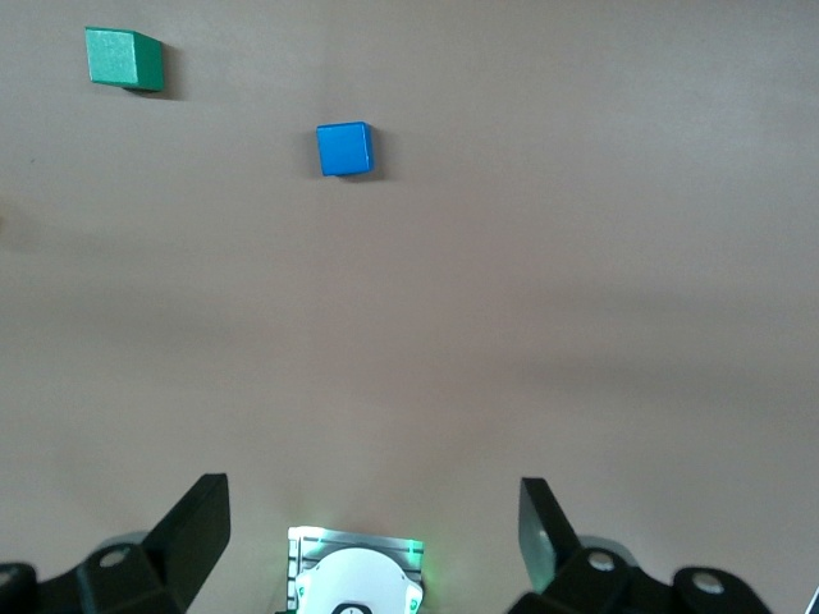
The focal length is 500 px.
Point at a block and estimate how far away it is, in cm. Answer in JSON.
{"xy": [123, 56], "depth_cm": 48.3}
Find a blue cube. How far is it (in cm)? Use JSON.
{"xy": [346, 143], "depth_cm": 50.0}
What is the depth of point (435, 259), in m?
0.58
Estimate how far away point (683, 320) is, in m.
0.60
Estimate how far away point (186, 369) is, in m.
0.64
